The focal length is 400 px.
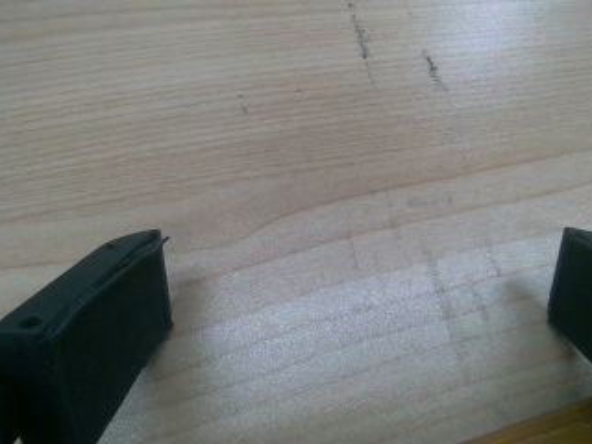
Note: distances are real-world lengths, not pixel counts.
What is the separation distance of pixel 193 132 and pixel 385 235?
6.7cm

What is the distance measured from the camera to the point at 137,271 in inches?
2.94

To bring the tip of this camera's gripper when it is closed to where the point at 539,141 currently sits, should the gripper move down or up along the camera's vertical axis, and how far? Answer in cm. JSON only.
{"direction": "up", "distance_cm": 3.2}

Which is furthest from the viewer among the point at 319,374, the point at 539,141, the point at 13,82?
the point at 13,82

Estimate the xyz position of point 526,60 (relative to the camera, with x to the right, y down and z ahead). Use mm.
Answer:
(80, -56, 134)

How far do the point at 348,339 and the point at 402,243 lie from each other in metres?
0.030

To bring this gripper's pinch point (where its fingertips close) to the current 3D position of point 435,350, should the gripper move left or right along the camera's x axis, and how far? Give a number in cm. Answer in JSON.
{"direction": "right", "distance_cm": 1.8}

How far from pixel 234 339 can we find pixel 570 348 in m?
0.081

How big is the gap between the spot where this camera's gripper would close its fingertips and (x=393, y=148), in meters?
0.034

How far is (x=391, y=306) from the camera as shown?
0.100 metres

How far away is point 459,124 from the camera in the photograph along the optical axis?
12.3cm

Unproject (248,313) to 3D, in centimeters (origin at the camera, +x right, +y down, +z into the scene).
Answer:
(-1.2, 2.3, 10.1)

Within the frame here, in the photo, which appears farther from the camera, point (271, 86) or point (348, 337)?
point (271, 86)

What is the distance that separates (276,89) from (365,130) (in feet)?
0.108

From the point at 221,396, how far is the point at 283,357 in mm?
17

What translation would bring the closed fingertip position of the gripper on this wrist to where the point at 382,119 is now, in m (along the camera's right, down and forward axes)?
(0.012, -0.040, 0.013)

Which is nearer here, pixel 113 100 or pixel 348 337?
pixel 348 337

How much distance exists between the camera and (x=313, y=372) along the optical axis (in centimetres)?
9.4

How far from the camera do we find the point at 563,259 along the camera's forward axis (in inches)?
3.18

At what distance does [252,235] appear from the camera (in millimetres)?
110

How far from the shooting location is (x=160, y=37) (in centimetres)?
14.6

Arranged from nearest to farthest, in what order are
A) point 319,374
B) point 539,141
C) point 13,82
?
point 319,374 → point 539,141 → point 13,82

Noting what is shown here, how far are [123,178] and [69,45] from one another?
6.3 cm

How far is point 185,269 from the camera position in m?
0.107

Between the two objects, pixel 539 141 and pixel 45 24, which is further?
pixel 45 24

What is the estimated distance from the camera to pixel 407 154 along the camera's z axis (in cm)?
11.9

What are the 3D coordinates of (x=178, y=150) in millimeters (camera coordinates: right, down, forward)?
(-35, -22, 124)
